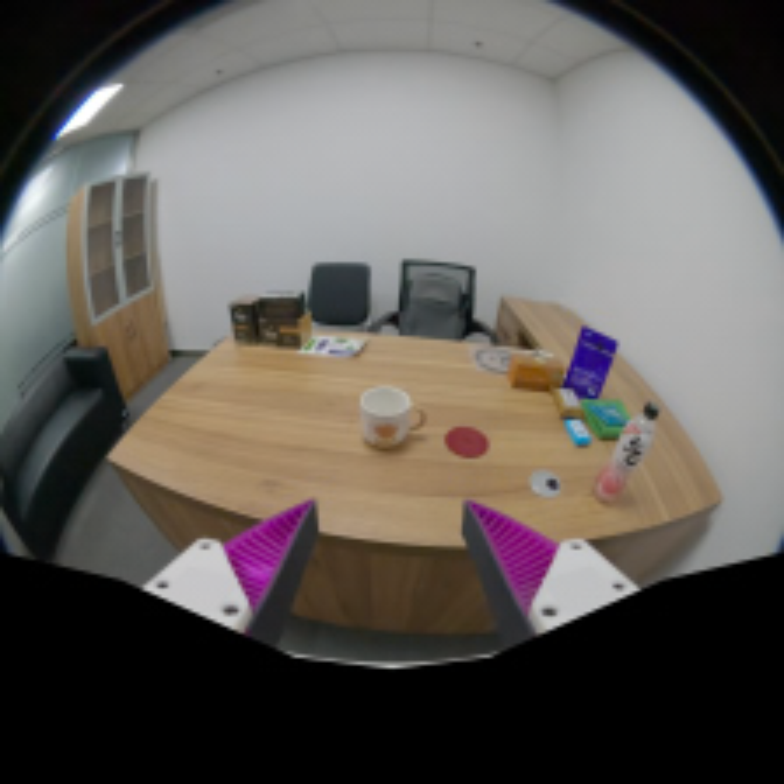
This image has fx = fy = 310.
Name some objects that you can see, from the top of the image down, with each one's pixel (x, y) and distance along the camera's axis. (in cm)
black office chair: [337, 292], 178.3 cm
black office chair: [435, 299], 151.5 cm
dark brown box: [274, 306], 85.4 cm
dark brown box: [243, 313], 87.8 cm
dark brown box: [271, 330], 89.8 cm
purple box: [593, 358], 70.9 cm
orange box: [540, 372], 74.9 cm
white mug: [383, 411], 60.6 cm
green packet: [607, 418], 62.5 cm
small blue box: [575, 428], 61.1 cm
pink plastic bottle: [635, 439], 37.5 cm
red round coaster: [470, 442], 59.9 cm

